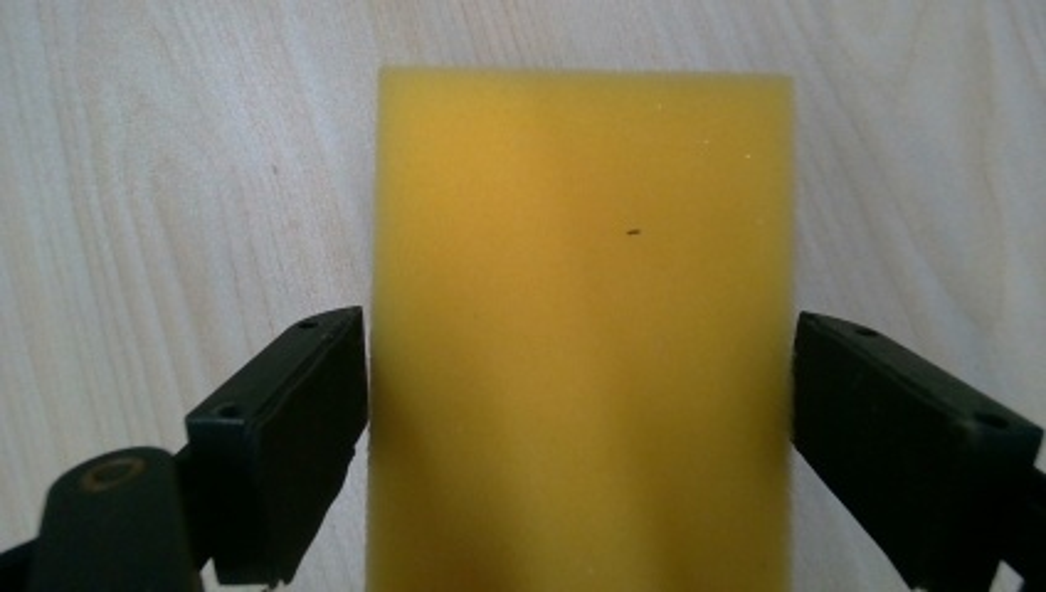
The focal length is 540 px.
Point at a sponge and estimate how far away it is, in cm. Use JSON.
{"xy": [580, 307], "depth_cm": 7.5}
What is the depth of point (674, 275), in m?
0.075
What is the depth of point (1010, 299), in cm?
11.9
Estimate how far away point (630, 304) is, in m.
0.075
